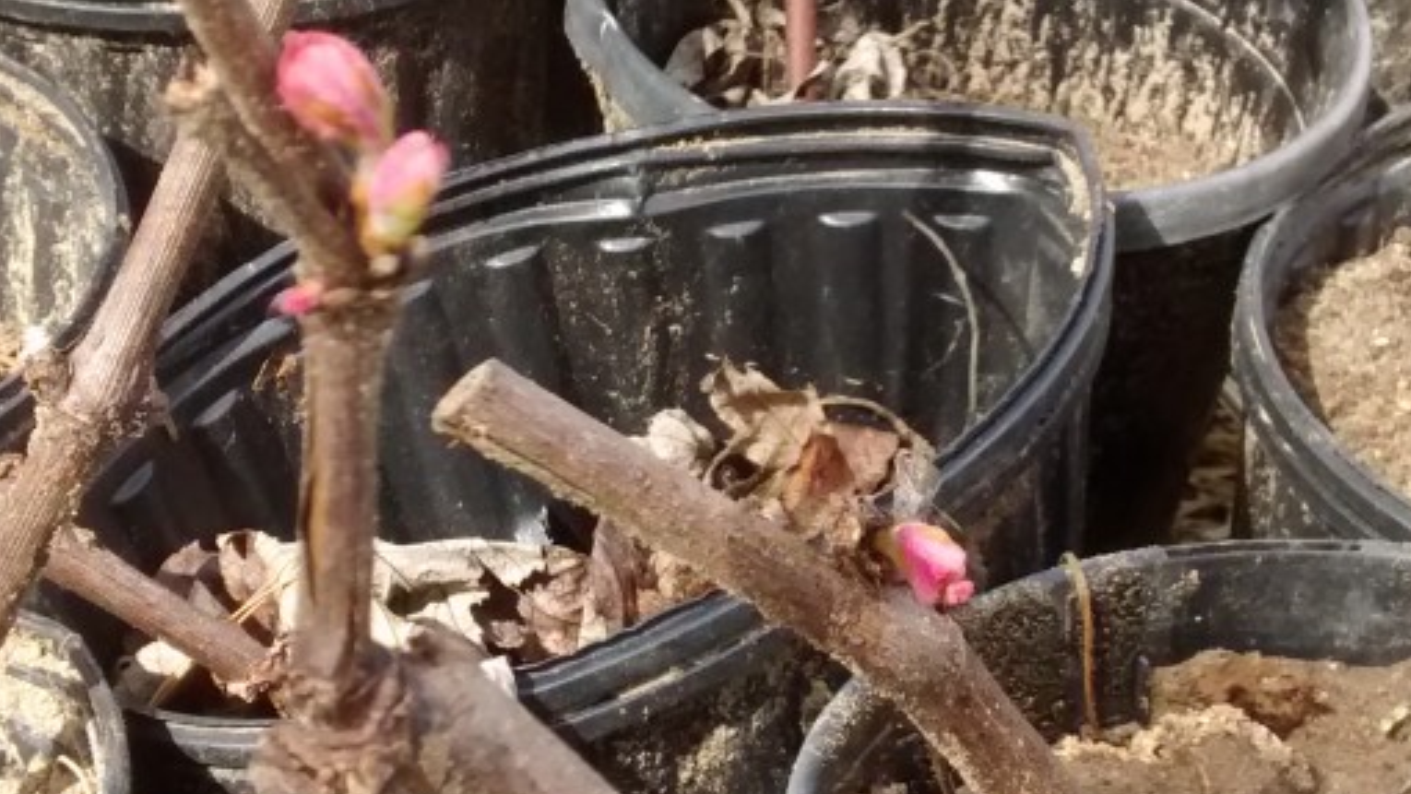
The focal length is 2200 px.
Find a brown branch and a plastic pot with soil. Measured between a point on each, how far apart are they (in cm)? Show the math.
Brown branch: pixel (164, 231), depth ≈ 27.7 cm
Plastic pot with soil: pixel (629, 341), depth ≈ 41.9 cm
Gap across the image ≈ 5.6 cm
Depth gap = 41.9 − 27.7 = 14.2 cm
Distance = √(gap across the image² + depth gap²) = √(5.6² + 14.2²) = 15.3 cm
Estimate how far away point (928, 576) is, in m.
0.222
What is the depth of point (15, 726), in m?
0.315
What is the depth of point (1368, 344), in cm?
40.6
